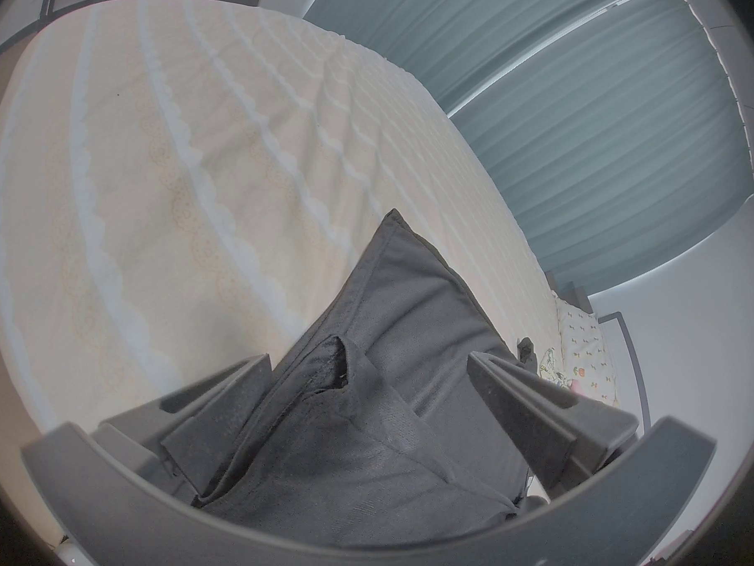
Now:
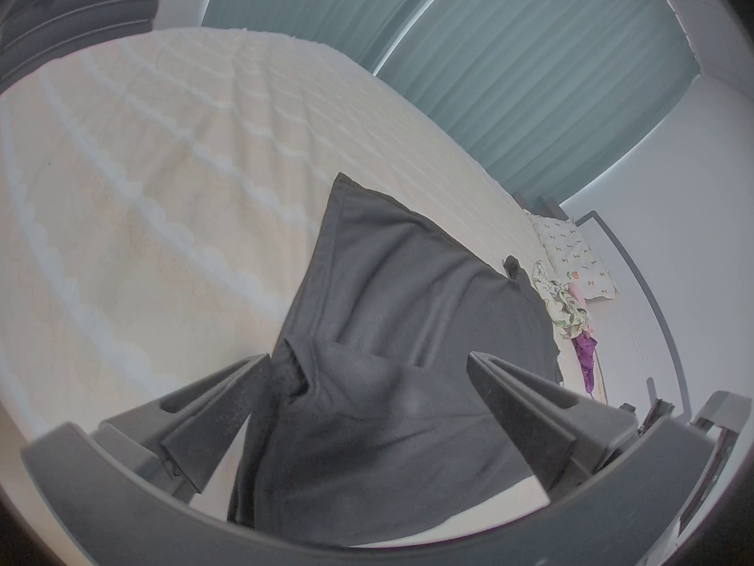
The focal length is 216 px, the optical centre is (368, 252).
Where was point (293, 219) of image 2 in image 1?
[336, 242]
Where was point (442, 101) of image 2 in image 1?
[504, 161]
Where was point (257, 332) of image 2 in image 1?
[265, 345]
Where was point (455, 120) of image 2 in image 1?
[512, 183]
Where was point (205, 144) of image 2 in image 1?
[276, 137]
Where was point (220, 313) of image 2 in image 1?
[236, 313]
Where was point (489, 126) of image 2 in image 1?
[542, 199]
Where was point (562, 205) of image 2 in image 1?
[590, 297]
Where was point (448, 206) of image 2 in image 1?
[483, 271]
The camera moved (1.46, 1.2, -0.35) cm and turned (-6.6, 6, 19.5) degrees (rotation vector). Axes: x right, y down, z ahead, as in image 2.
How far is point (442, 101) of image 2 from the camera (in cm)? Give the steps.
Match in image 1: (504, 161)
Lens distortion: too large to triangulate
Depth by eye ≈ 121.2 cm
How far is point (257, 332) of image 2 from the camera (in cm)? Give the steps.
Match in image 1: (265, 345)
Lens distortion: too large to triangulate
Depth by eye ≈ 11.9 cm
